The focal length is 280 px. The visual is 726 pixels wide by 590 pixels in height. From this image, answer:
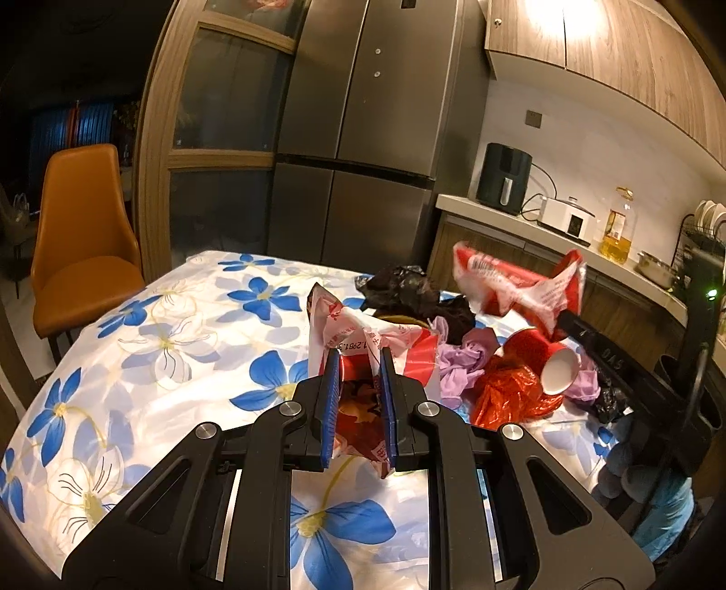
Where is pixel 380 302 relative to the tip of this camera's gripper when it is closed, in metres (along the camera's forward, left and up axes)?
(0.133, -0.019, 0.022)

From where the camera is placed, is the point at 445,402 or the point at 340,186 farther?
the point at 340,186

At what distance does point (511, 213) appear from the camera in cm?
104.6

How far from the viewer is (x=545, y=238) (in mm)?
735

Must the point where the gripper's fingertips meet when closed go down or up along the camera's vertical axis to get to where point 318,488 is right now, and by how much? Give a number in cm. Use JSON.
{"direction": "down", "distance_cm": 9.3}

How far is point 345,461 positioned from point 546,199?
4.040ft

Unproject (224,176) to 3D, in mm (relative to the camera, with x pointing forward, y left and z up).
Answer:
(993, 565, 470)

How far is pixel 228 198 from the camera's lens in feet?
3.48

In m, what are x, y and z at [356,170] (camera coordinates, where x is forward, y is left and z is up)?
(0.906, 0.010, 0.413)

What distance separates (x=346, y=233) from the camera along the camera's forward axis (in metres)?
1.00

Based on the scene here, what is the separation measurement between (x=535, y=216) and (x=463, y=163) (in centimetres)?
42.8

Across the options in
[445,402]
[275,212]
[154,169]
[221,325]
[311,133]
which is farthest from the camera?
[275,212]

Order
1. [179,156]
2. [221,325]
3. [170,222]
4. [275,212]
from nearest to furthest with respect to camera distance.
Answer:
[221,325]
[179,156]
[170,222]
[275,212]

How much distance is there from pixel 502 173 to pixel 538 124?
470mm

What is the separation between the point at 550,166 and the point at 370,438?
1.51m

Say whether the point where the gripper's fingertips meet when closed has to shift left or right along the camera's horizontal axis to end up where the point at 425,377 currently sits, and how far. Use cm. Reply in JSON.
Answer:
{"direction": "right", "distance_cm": 3.4}

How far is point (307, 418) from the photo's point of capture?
0.251ft

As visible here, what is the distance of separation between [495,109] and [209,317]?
5.111ft

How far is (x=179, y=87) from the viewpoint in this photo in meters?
0.61

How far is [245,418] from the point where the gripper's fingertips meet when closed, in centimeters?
11.9

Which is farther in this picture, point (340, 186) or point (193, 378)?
point (340, 186)

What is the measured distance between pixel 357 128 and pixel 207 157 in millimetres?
591

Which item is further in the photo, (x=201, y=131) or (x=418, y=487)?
(x=201, y=131)

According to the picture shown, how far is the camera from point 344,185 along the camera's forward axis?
94.4 cm

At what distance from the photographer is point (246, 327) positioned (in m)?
0.29

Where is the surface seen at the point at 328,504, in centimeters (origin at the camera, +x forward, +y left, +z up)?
(13.2, 1.9, -13.3)

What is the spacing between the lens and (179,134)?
0.73 m
